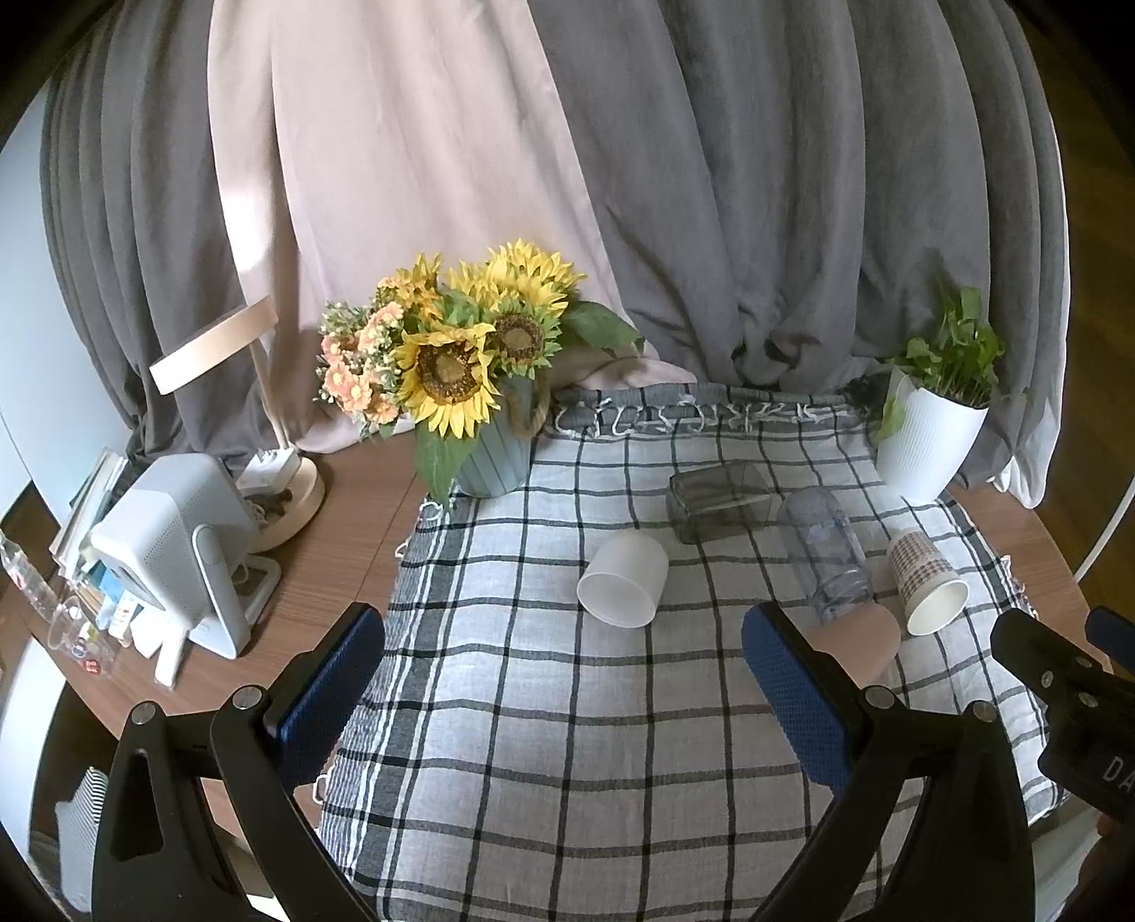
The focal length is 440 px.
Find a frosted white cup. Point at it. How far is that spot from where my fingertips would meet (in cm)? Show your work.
Where the fingertips would meet: pixel (562, 595), depth: about 13.1 cm
Frosted white cup: pixel (621, 587), depth: about 33.5 cm
Forward = object depth - fingertip depth = 33.5 - 13.1 = 20.4 cm
Right of the fingertips: about 4.6 cm
Down from the fingertips: about 4.9 cm
Distance = sqrt(forward^2 + right^2 + down^2) = sqrt(20.4^2 + 4.6^2 + 4.9^2) = 21.5 cm
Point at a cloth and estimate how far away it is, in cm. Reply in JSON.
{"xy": [533, 760], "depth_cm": 27.8}
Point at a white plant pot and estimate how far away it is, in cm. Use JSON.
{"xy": [920, 459], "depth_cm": 39.0}
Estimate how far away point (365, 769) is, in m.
0.27
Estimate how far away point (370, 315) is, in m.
0.34
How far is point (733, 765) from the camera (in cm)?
25.4
